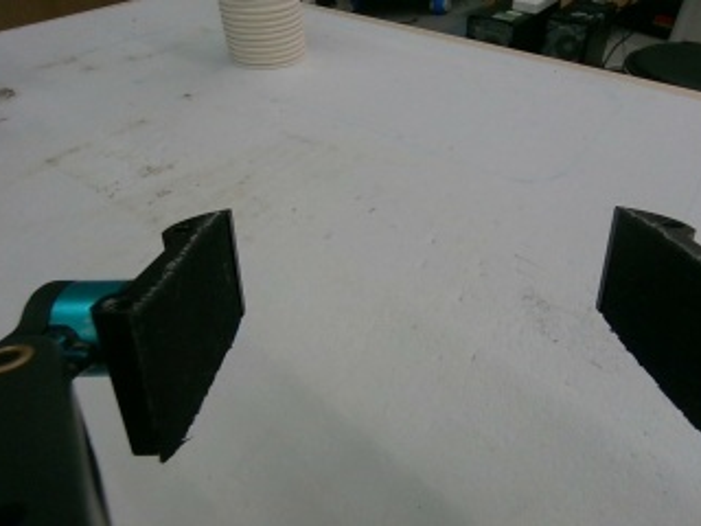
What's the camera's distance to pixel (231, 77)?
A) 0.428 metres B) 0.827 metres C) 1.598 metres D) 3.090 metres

A

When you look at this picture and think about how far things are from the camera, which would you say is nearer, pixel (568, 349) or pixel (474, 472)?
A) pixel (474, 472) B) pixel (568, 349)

A

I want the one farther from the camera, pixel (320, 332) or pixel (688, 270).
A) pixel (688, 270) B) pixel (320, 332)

B

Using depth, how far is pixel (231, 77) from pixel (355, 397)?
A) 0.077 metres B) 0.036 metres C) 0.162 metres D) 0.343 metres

D

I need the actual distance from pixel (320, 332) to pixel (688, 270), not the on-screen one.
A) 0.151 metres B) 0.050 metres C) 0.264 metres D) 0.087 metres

A

